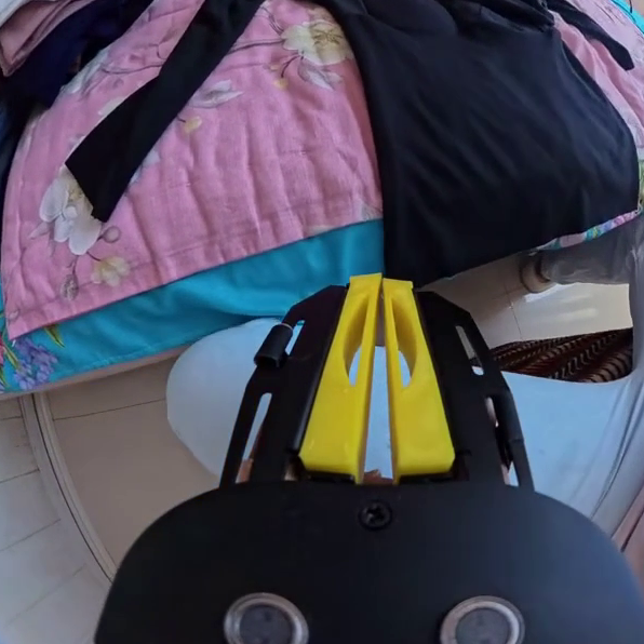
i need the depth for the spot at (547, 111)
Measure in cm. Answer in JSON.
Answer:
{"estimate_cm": 25.8}
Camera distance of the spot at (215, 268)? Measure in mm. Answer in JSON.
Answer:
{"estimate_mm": 283}
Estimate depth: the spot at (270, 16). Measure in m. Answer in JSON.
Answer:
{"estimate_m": 0.268}
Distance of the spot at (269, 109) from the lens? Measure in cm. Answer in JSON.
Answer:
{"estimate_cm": 26.5}
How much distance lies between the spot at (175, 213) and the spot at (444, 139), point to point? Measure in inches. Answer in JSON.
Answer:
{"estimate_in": 11.2}
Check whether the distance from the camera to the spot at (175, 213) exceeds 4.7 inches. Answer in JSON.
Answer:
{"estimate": true}
